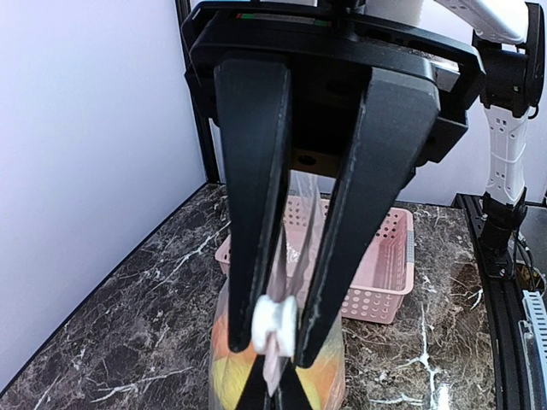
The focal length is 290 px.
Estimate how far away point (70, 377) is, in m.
0.338
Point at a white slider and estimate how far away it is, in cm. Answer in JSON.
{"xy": [274, 319], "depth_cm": 6.8}
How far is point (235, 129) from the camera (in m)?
0.068
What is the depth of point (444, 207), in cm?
62.1
